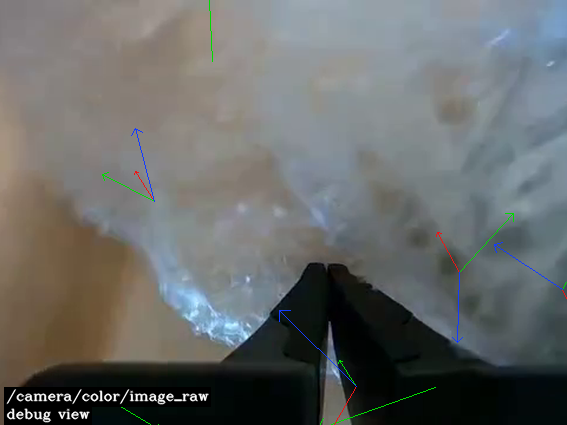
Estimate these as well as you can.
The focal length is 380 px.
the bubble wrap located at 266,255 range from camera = 117 mm
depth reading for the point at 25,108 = 120 mm
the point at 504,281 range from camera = 114 mm
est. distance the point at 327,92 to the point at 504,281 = 79 mm
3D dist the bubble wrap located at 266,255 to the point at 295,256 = 9 mm
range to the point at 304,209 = 117 mm
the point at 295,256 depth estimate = 117 mm
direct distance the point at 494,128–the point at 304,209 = 63 mm
